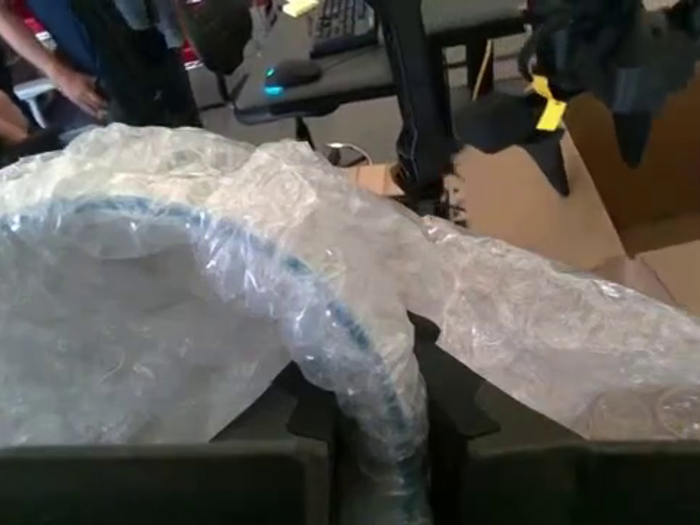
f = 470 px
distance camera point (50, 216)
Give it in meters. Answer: 0.073m.
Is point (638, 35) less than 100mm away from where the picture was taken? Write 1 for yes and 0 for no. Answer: 0
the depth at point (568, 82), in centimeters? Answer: 34.0cm.
